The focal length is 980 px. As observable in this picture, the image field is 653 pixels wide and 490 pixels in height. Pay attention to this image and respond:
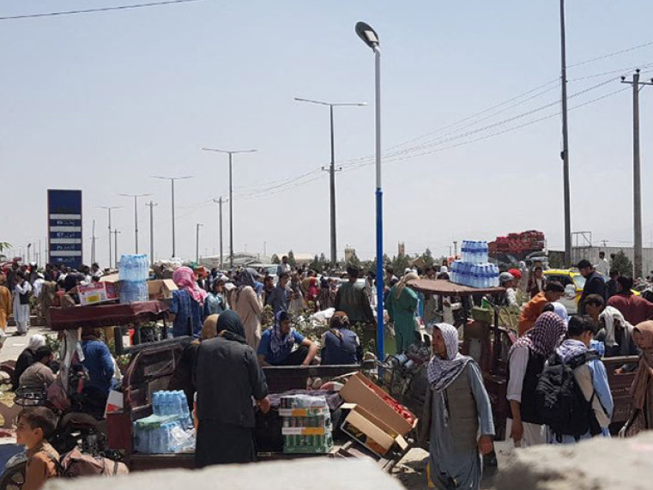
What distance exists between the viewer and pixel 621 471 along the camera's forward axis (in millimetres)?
1426

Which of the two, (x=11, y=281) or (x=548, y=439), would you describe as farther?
(x=11, y=281)

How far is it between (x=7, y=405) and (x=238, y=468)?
1158cm

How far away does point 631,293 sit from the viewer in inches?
500

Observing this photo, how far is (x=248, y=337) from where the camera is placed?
15601mm

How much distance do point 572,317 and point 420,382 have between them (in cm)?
254

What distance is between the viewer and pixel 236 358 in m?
7.71

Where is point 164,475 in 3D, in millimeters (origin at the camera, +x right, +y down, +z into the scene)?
(-267, 381, 1616)

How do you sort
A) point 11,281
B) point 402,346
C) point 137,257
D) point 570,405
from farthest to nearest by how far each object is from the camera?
point 11,281, point 402,346, point 137,257, point 570,405

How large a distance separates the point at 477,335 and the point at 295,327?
8.89 meters

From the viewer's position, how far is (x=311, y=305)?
2819 centimetres

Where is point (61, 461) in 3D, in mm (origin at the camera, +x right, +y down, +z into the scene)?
(-1553, 1267, 5750)

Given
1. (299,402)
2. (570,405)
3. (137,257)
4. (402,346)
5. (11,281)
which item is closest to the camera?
(570,405)

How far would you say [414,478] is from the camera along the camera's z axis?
384 inches

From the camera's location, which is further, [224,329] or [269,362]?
[269,362]

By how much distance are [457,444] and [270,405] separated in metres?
2.06

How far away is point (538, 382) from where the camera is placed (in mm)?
7512

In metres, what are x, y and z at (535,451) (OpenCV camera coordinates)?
(0.35, 0.35, 1.64)

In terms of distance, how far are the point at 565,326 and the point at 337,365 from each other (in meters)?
2.95

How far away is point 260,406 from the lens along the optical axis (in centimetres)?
797

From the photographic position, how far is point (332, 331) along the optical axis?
1146 centimetres

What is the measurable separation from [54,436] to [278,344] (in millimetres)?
2989
